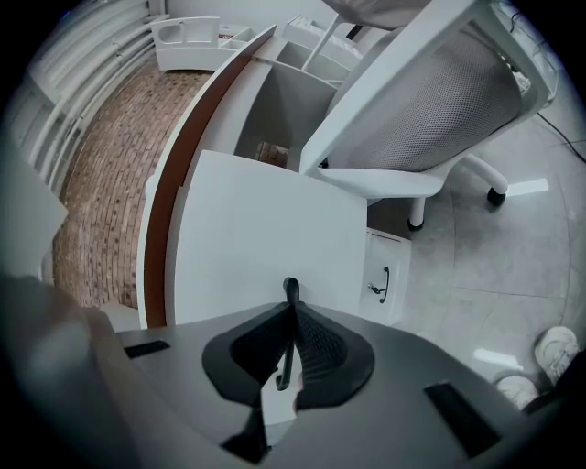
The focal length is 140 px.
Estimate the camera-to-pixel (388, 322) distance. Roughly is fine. 40 cm.
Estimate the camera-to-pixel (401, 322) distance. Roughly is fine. 41 cm.
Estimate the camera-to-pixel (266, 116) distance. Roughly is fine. 51 cm.
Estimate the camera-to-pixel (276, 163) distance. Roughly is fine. 96 cm.
